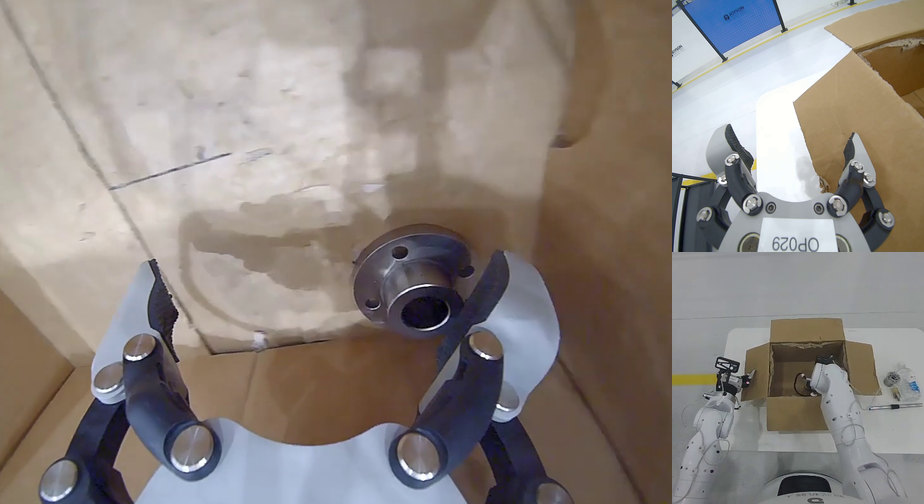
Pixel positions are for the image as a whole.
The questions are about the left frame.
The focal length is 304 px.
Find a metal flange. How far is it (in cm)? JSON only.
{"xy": [411, 289], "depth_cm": 11.8}
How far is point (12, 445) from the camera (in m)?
0.164
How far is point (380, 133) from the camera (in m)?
0.107
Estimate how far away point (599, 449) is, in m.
0.091
